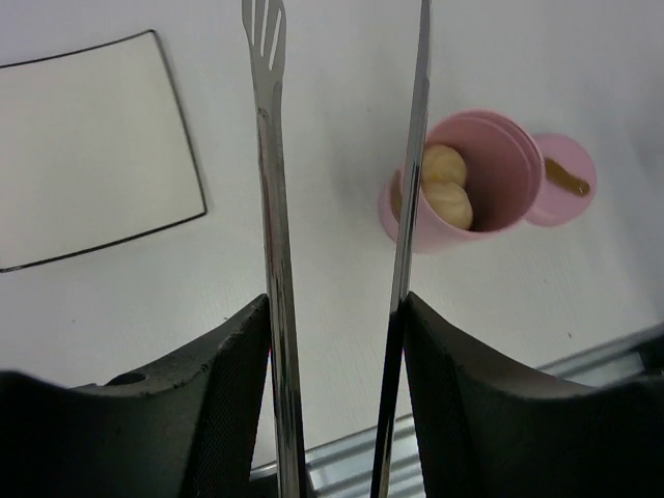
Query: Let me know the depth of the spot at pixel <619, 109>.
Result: The range from the camera to the spot at pixel <619, 109> is 0.508 meters.
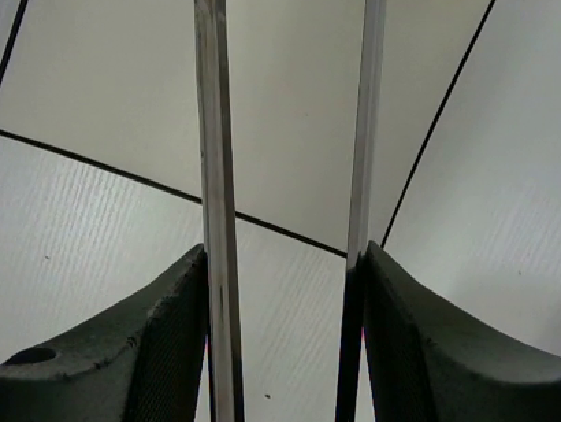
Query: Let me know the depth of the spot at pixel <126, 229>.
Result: The range from the camera to the spot at pixel <126, 229> is 0.301 meters.
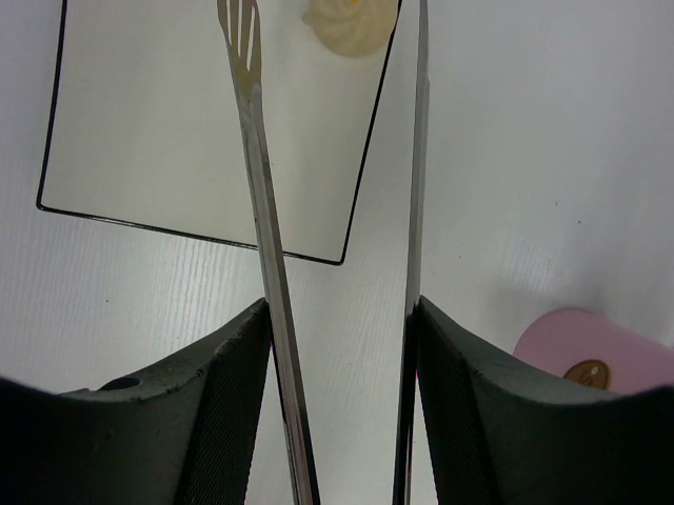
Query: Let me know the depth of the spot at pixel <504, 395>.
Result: The range from the camera to the spot at pixel <504, 395> is 0.065 meters.
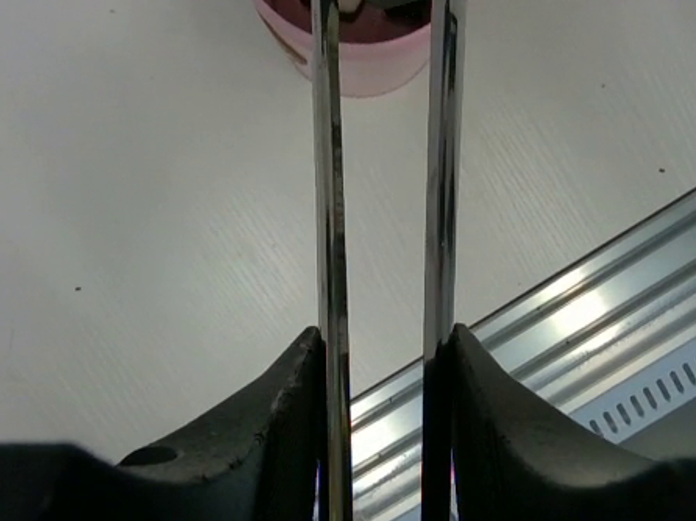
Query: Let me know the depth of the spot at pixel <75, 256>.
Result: The range from the camera to the spot at pixel <75, 256> is 0.409 meters.
